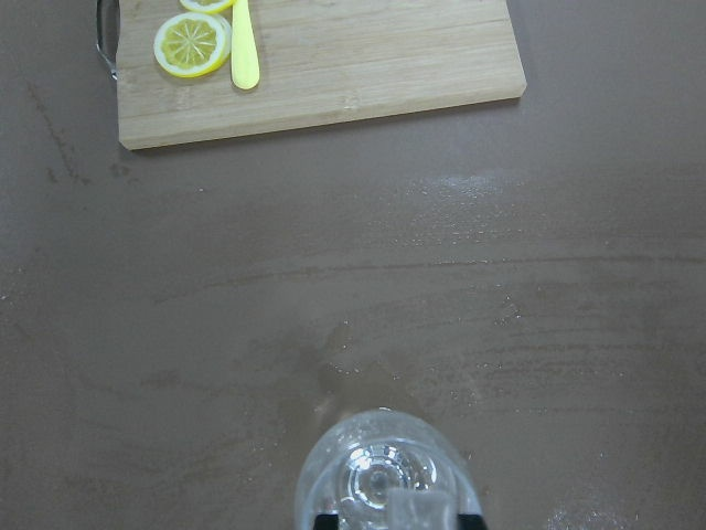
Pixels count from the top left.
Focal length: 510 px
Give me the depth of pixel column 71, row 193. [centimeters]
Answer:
40.8
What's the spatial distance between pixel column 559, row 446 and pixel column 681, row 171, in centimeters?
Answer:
23.9
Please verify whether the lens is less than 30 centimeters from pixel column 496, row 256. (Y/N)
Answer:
N
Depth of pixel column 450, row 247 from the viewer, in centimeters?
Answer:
39.4
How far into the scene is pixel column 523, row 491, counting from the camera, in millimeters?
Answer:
352
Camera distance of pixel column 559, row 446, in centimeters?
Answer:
35.9
